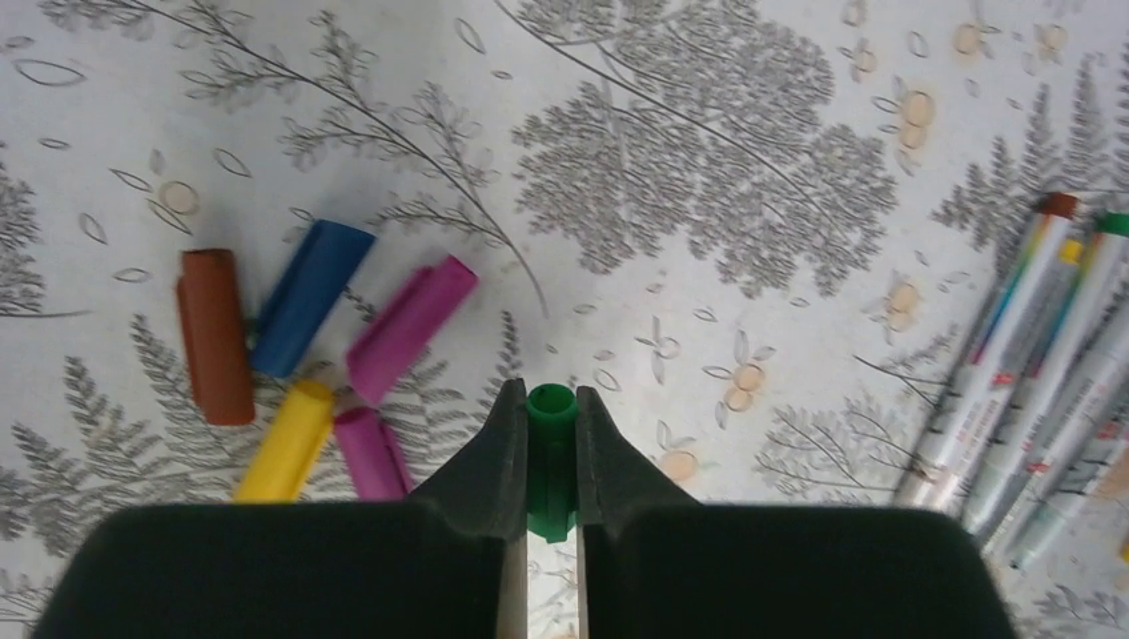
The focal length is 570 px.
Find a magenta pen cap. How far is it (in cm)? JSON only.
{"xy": [386, 349], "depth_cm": 14.1}
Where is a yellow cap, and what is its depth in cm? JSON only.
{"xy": [276, 475], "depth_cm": 14.3}
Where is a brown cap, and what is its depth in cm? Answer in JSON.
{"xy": [209, 313], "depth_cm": 12.9}
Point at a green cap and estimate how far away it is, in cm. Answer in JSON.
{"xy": [550, 405], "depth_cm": 13.0}
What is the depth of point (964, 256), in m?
0.192
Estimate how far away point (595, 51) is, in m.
0.143
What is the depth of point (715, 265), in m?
0.169
